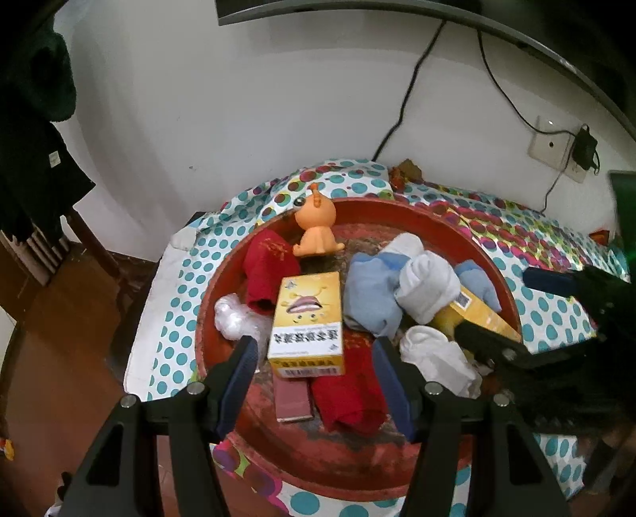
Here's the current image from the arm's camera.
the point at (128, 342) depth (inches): 15.5
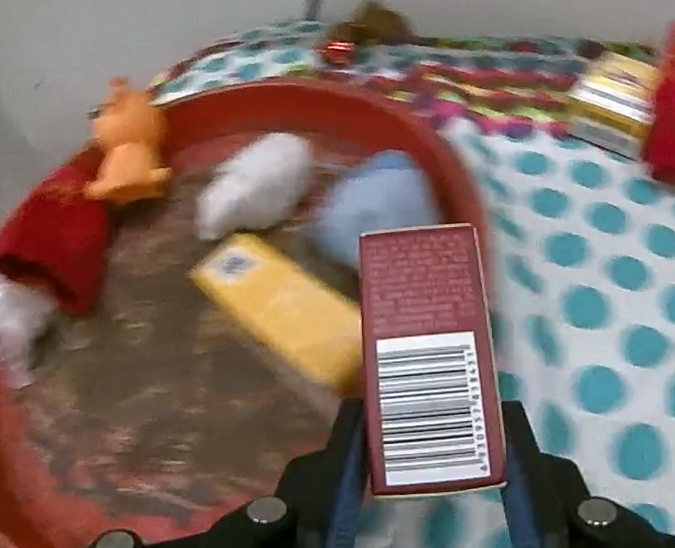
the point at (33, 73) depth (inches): 23.8
